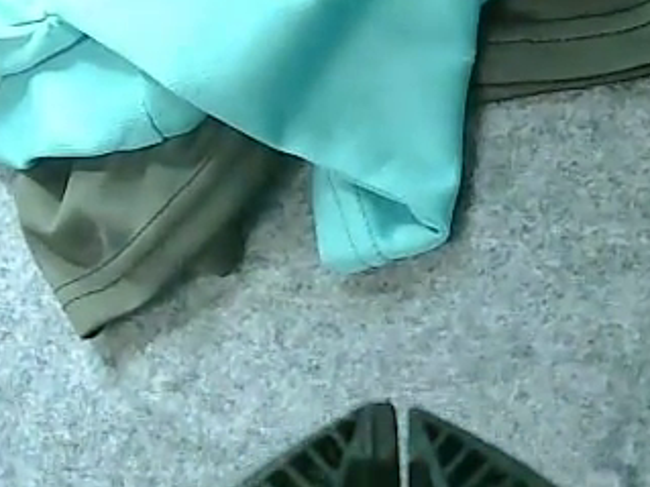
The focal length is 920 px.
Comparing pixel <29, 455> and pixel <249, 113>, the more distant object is pixel <29, 455>.
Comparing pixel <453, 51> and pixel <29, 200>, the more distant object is pixel <29, 200>.
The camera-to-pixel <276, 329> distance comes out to 28.8 cm.
